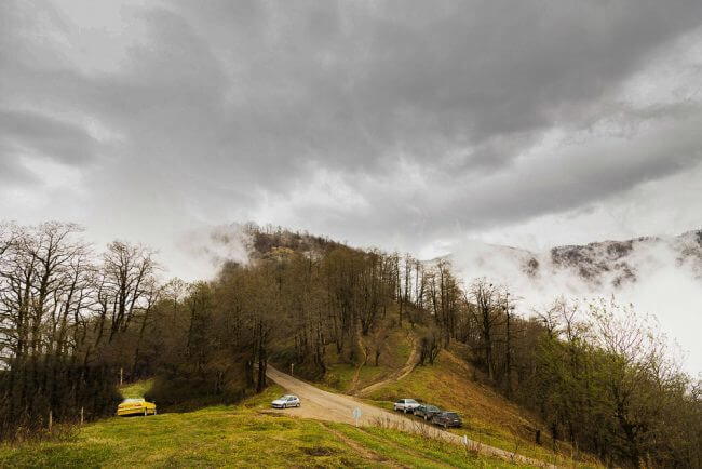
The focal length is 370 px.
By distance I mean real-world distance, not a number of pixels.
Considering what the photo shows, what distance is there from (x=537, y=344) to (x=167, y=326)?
51289 millimetres

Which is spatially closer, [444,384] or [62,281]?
[62,281]

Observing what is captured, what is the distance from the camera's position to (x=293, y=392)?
153ft

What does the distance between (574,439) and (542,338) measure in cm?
1263

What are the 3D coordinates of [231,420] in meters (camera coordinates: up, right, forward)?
(-13.13, -8.41, 26.22)

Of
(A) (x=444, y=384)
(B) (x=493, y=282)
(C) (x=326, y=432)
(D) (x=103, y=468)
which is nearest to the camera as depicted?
(D) (x=103, y=468)

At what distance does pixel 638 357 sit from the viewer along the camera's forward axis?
2941 cm

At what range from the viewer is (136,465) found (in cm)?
1478

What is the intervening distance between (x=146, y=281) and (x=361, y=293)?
3609cm

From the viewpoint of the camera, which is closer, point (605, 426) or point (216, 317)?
point (605, 426)

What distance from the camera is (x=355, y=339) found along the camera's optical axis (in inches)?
2502

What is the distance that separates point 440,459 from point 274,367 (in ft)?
180

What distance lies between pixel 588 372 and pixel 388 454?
23547 millimetres

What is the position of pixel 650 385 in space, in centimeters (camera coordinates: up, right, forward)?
(-1194, 2375, 2947)

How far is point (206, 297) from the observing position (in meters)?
52.9

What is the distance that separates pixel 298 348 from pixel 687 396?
53.7 metres

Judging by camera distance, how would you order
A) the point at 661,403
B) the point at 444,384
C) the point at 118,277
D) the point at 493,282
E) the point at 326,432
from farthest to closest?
the point at 493,282 → the point at 444,384 → the point at 118,277 → the point at 661,403 → the point at 326,432

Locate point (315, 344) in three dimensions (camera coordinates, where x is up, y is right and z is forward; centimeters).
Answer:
(-1866, -598, 6331)

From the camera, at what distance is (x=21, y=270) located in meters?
30.2

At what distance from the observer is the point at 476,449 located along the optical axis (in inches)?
861

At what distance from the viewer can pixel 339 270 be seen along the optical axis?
67.1 m

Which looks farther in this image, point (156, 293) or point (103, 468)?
point (156, 293)

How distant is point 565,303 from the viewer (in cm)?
4791
